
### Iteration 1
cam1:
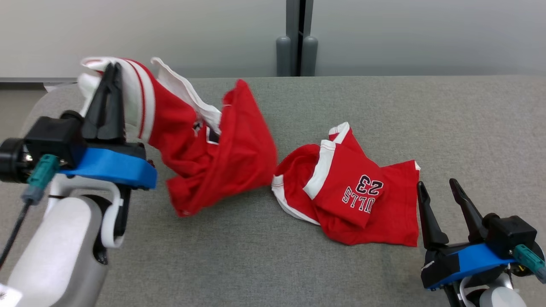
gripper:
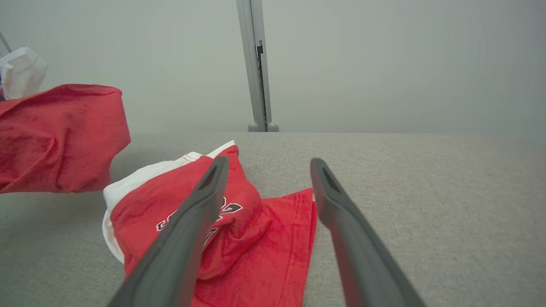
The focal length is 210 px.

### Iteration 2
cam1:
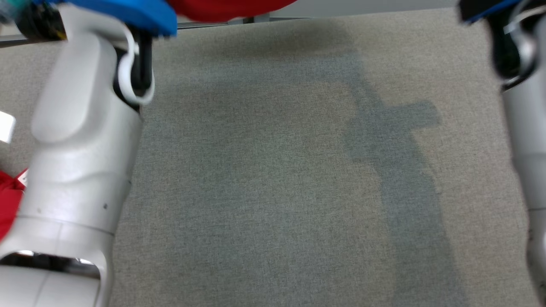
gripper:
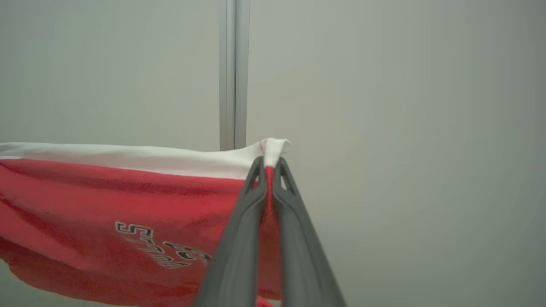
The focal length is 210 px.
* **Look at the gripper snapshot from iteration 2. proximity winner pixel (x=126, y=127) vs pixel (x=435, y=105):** pixel (x=435, y=105)
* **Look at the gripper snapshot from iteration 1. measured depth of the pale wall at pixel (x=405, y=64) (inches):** 21.0
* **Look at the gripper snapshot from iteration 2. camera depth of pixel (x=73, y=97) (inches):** 22.9
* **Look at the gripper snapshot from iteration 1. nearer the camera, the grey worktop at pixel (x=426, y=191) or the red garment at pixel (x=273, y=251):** red garment
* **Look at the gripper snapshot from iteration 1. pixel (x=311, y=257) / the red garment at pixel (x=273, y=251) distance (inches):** 1.4
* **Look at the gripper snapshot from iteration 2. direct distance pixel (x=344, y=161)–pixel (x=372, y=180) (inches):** 2.9
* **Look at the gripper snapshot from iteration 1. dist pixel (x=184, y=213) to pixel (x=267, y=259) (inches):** 5.5
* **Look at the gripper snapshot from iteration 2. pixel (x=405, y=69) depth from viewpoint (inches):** 16.0
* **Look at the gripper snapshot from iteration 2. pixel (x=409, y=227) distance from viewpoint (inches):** 18.3
